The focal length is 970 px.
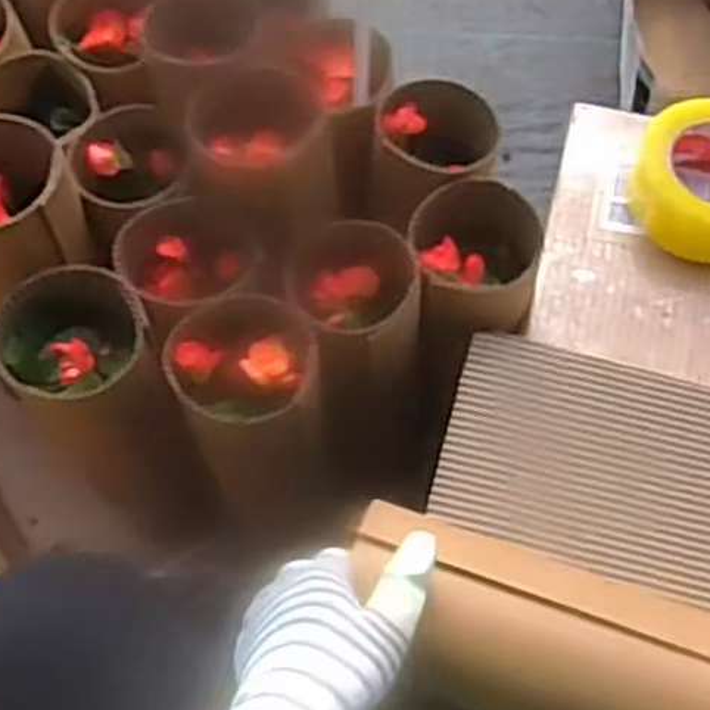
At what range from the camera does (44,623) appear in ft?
1.712

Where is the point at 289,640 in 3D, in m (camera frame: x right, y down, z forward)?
(-0.030, 0.135, 0.450)

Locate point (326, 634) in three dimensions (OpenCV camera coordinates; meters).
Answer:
(-0.013, 0.132, 0.451)

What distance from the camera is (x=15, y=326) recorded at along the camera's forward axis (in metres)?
0.686

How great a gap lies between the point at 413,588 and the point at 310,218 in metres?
0.298

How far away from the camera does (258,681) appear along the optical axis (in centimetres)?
43.4

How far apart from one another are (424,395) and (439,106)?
221 mm

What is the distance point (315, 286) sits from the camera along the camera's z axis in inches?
27.28

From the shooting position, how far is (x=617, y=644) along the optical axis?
522 millimetres

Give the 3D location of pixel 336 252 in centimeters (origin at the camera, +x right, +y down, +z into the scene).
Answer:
(-1.2, -7.1, 69.1)

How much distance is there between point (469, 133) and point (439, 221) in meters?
0.091

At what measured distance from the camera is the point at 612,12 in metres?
1.245

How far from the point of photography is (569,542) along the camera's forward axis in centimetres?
64.0

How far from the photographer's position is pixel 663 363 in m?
0.717

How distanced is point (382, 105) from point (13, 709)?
490 mm

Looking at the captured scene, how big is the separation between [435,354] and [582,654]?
0.860 ft

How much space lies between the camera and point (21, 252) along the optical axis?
0.680 meters
